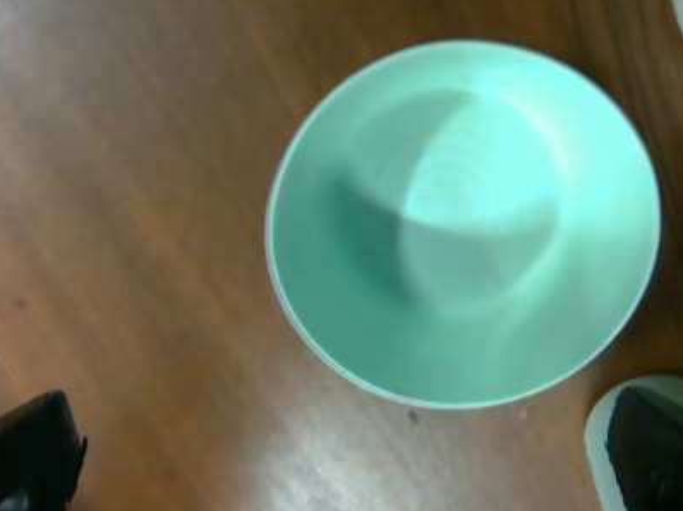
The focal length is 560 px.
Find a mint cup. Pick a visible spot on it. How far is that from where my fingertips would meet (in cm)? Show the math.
Where the fingertips would meet: pixel (345, 419), depth ≈ 9.5 cm
Mint cup: pixel (464, 220), depth ≈ 21.7 cm
Forward = object depth - fingertip depth = 21.7 - 9.5 = 12.2 cm
Right of the fingertips ≈ 4.5 cm
Down from the fingertips ≈ -3.5 cm
Distance = √(forward² + right² + down²) = √(12.2² + 4.5² + (-3.5)²) = 13.5 cm
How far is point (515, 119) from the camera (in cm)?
20.3
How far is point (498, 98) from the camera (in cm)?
20.0
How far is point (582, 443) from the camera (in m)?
0.246
